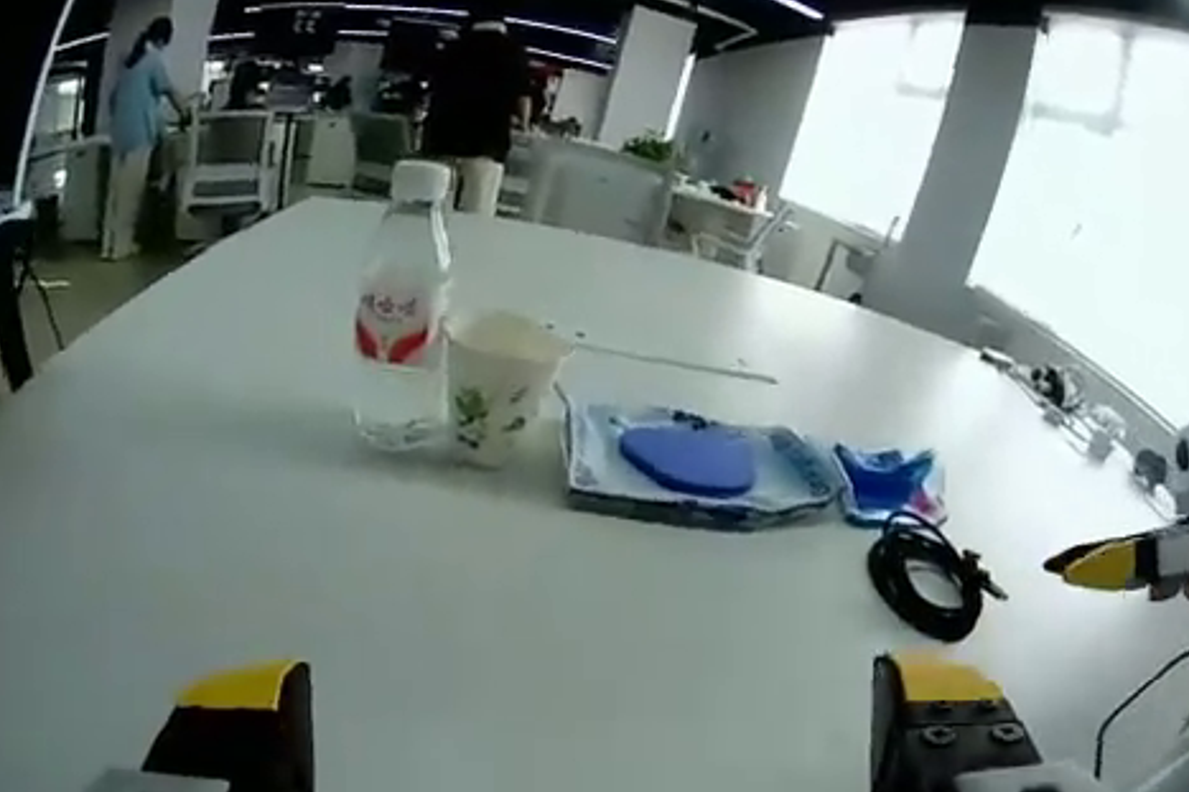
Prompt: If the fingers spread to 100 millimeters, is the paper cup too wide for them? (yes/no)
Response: no

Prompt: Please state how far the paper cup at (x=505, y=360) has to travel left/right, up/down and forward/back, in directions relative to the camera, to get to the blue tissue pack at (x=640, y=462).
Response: 82 millimeters right, 61 millimeters down and 74 millimeters forward

